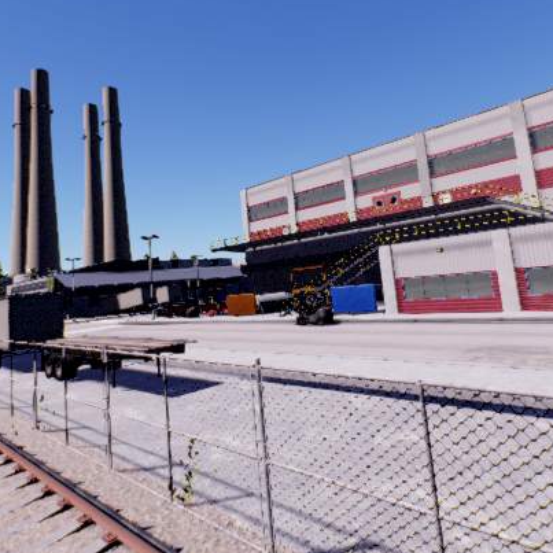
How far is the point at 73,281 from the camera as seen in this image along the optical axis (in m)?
71.7

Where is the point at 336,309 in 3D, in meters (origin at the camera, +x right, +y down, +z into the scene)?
(4.80, 2.38, 35.13)

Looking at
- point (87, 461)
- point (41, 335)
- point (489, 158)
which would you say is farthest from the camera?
point (489, 158)

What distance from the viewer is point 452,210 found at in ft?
118

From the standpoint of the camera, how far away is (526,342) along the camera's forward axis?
17.4 meters

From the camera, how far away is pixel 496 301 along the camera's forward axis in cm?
2684

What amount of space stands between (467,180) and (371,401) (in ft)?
93.9

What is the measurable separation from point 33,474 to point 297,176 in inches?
1702

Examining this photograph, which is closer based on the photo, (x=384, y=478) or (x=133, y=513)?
(x=133, y=513)

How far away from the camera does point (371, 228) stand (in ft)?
137

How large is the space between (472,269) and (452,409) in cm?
1896

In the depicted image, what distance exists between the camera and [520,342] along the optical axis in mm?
17540

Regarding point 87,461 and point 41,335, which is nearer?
point 87,461

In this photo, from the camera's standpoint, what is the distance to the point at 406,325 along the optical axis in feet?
85.9

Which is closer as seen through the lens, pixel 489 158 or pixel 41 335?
pixel 41 335

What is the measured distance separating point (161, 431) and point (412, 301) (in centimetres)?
2300

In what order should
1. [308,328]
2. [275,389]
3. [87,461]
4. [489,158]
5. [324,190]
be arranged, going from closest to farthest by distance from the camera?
1. [87,461]
2. [275,389]
3. [308,328]
4. [489,158]
5. [324,190]

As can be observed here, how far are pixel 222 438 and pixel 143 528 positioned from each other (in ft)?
16.0

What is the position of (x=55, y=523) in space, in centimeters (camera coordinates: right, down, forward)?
(-301, 331, 651)

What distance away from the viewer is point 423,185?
37.6 metres

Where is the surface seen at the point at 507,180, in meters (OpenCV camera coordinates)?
(17.83, -7.54, 32.96)

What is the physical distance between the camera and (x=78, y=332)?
153 feet

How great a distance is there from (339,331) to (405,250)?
8.47 meters
